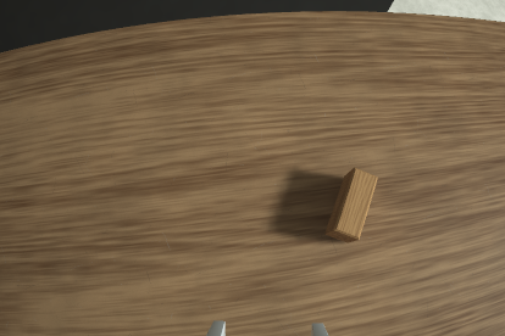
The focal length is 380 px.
Gripper needs to face the block at (351, 206). What's the shift across and up/down? Answer in cm. A rough figure will do.

7 cm to the right, then 3 cm up

In this wrist-cam shot, is the spot at (160, 272) right of the fingers? Answer yes or no.

no

Which side of the fingers is the spot at (3, 255) on, and how far over? Answer in cm. A rough figure will do.

25 cm to the left

Distance from the jaw tips to the block at (351, 206) along the approach axis? Answer in cm. A rough figure will do.

about 14 cm

Along the approach direction, how far is the spot at (3, 255) past the fingertips? Answer in cm. A rough figure will do.

about 12 cm

